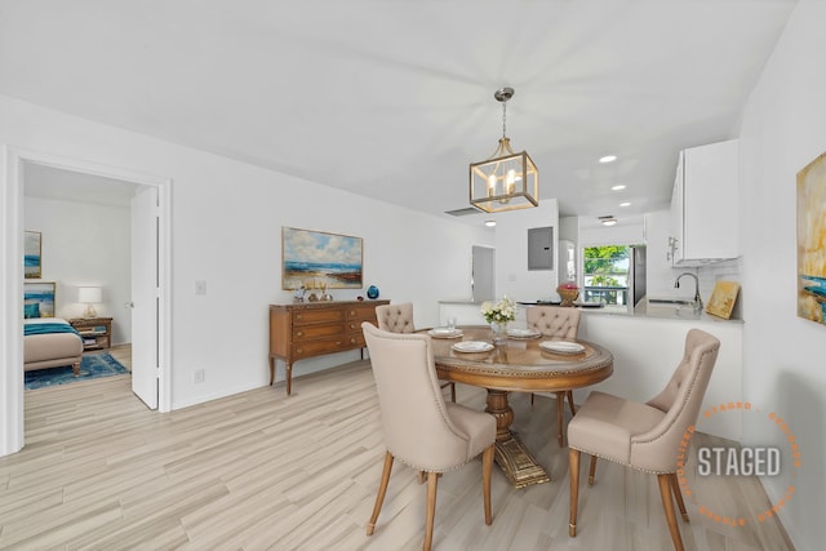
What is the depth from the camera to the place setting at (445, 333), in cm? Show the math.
Opposite edges: (427, 333), (462, 333)
True span across the line of sight ~ 27.4 cm
Span in the image = 462 - 427 = 35 px
Focal length ~ 330 px
Depth = focal length * true span / span in the image = 330 * 27.4 / 35 = 258.3 cm
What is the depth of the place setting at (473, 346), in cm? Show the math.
Opposite edges: (452, 346), (493, 347)
True span across the line of sight ~ 25.7 cm
Span in the image = sqrt((493 - 452)**2 + (347 - 346)**2) = 41 px
Depth = focal length * true span / span in the image = 330 * 25.7 / 41 = 206.9 cm
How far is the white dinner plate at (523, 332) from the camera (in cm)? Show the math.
Opposite edges: (506, 334), (540, 333)
True span across the line of sight ~ 25.9 cm
Span in the image = sqrt((540 - 506)**2 + (334 - 333)**2) = 34 px
Depth = focal length * true span / span in the image = 330 * 25.9 / 34 = 251.4 cm
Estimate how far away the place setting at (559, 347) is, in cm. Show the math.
Opposite edges: (538, 345), (585, 349)
True span across the line of sight ~ 28.5 cm
Span in the image = sqrt((585 - 538)**2 + (349 - 345)**2) = 47 px
Depth = focal length * true span / span in the image = 330 * 28.5 / 47 = 200.1 cm
